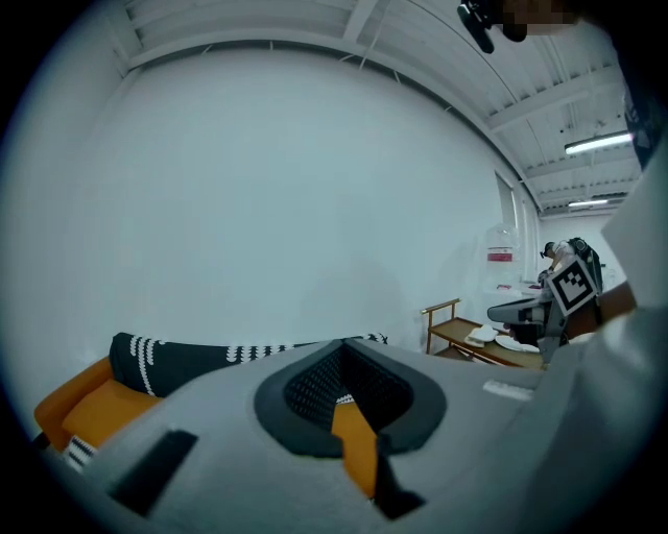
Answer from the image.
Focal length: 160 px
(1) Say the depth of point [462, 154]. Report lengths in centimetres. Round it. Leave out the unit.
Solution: 106
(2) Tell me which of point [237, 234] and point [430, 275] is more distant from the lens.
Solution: point [430, 275]
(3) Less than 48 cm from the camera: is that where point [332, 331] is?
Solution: No
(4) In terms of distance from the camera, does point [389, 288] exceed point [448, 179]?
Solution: No
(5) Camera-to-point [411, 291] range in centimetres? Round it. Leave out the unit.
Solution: 88
